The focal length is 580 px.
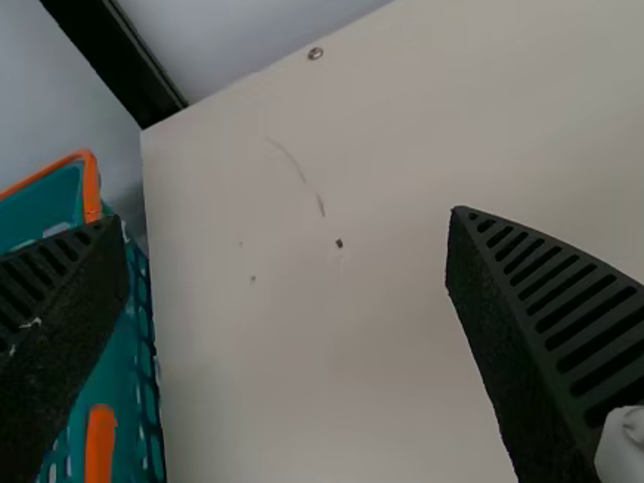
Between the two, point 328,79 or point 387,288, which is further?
point 328,79

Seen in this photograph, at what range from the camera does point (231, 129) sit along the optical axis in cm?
46.3

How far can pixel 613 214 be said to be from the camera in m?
0.293

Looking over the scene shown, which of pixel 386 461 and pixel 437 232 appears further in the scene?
pixel 437 232

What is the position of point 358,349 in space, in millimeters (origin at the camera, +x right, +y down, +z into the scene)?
(19, 56, 303)

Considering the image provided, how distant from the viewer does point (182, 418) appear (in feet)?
1.041

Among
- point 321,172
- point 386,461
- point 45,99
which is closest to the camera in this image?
point 386,461

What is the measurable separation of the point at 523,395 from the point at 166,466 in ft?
0.850

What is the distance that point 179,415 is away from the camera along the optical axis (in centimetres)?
31.9

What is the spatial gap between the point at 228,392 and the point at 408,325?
0.105m

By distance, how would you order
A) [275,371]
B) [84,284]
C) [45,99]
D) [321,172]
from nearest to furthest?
[84,284] → [275,371] → [321,172] → [45,99]

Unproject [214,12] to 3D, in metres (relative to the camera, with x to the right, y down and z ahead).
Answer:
(-0.095, -0.203, 0.506)

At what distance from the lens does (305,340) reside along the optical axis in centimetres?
31.9

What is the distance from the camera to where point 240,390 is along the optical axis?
31.5 centimetres

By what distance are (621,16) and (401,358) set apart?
274mm

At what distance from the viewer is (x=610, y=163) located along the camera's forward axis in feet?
1.023

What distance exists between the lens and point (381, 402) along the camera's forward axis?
0.281 m

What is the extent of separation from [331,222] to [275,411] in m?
0.122

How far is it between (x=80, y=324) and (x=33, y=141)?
51.0cm

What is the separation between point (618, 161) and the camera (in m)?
0.310

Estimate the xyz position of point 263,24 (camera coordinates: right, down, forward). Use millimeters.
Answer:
(-53, -199, 523)

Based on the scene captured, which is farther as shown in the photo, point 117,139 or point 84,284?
point 117,139

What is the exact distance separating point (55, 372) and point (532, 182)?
28.3 cm
